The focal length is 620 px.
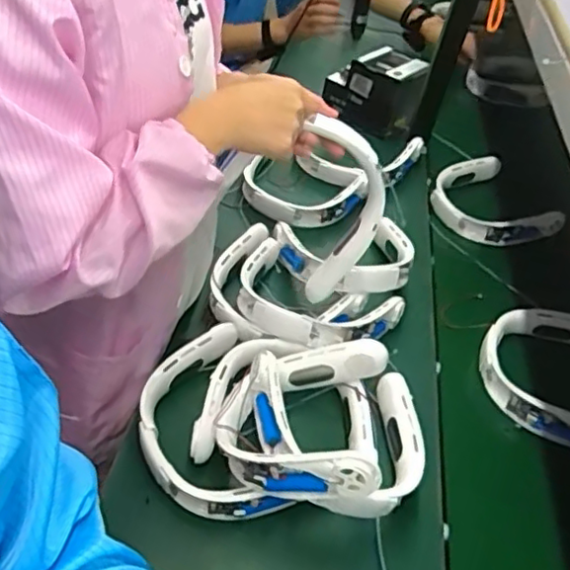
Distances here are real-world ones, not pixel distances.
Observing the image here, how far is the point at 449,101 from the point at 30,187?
1358 mm

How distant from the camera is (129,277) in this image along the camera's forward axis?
578 mm

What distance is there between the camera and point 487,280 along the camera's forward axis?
3.640 ft

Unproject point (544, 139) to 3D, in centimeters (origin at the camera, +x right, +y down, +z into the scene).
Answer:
(59.0, -33.4, 147.6)

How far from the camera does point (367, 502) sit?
0.718 meters

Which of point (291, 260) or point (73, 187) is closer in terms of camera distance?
point (73, 187)

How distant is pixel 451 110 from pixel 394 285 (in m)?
0.804

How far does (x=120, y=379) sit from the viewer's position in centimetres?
74.7

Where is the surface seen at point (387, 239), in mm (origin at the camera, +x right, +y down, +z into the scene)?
(170, -77, 1063)

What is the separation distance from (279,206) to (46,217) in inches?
26.02

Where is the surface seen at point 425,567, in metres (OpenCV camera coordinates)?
(0.157, 0.319, 0.741)

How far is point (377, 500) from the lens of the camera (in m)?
0.718

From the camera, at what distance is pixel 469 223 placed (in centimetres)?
117.3

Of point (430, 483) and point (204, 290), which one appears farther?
point (204, 290)

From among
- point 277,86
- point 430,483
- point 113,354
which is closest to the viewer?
point 277,86

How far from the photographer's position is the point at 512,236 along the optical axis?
1.181 metres

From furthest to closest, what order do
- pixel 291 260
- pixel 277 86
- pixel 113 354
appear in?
pixel 291 260, pixel 113 354, pixel 277 86

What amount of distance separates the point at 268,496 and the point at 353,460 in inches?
4.95

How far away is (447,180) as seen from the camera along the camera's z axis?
4.180 ft

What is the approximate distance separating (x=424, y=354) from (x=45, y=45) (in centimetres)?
73.8

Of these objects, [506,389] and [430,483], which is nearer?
[430,483]

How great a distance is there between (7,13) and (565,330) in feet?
2.967

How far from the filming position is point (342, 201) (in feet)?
3.707
